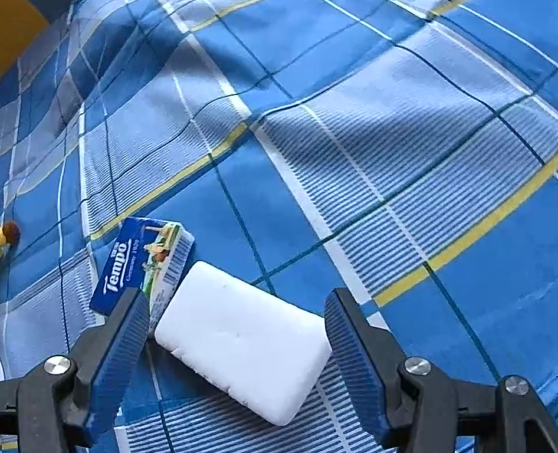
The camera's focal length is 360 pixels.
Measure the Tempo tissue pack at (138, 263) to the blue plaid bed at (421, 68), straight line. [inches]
It comes to 9.3 in.
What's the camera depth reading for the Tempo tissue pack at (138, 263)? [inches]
8.6 in or so.
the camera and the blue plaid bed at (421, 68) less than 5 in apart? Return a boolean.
false
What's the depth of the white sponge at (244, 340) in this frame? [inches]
7.1 in or so.
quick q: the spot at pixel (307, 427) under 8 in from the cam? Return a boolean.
true
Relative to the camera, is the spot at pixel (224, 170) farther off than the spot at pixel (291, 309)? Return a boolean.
true
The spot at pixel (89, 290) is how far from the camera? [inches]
Looks like 10.3 in.
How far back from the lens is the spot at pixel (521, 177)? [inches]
Estimated at 6.8 in.
